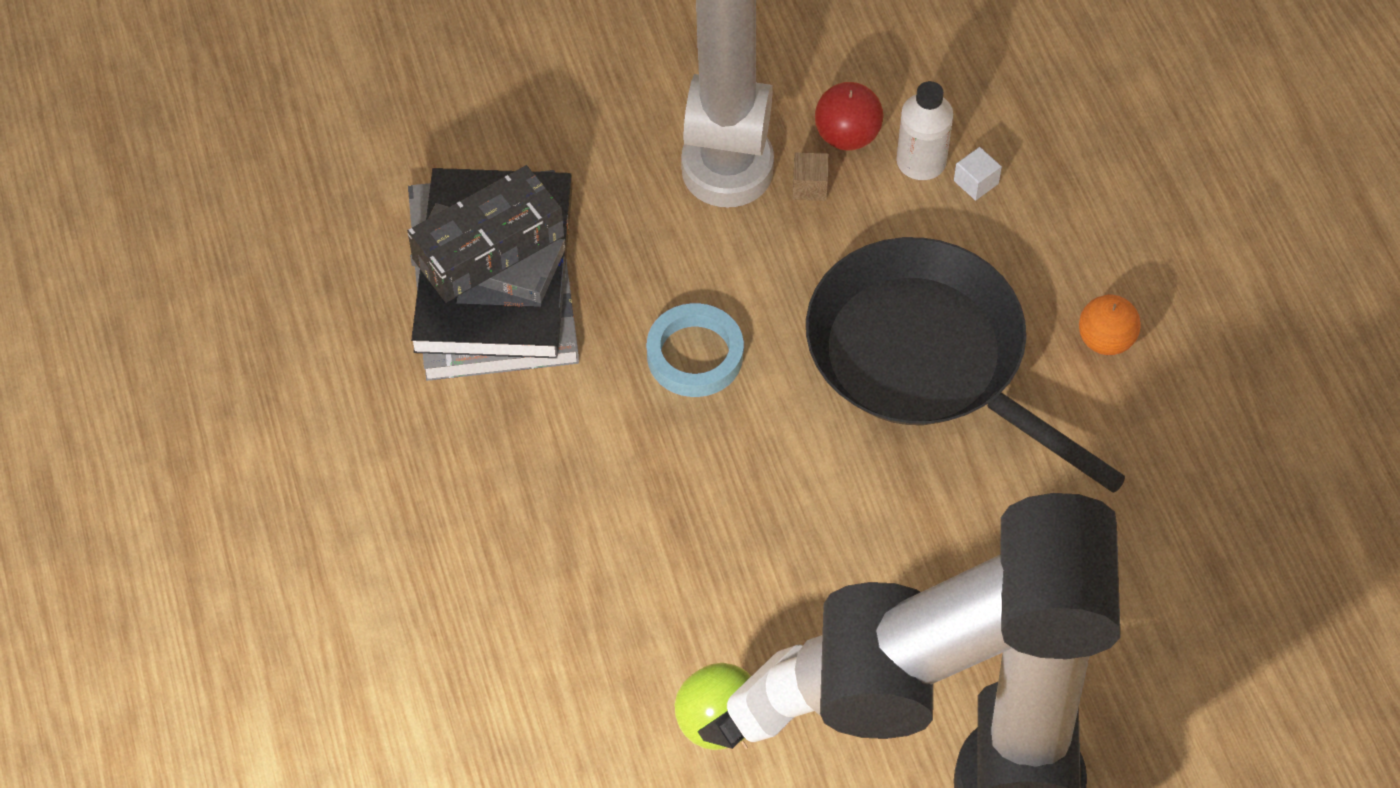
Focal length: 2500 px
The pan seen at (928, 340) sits 275 centimetres from the camera.
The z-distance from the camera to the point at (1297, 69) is 295 centimetres.
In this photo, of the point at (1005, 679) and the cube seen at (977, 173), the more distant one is the cube seen at (977, 173).
